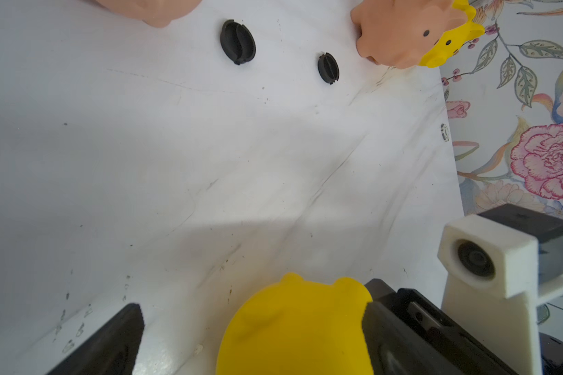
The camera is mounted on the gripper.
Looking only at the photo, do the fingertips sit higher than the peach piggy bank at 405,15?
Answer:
No.
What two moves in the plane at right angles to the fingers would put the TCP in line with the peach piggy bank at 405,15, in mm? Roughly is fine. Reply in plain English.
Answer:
Aiming the tool tip at the peach piggy bank at 405,15 without moving forward requires 182 millimetres to the right and 134 millimetres up.
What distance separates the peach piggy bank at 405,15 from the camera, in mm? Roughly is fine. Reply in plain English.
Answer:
Looking through the camera, the peach piggy bank at 405,15 is about 278 millimetres away.
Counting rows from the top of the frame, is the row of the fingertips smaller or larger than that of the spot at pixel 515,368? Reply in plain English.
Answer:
The row number is smaller for the fingertips.
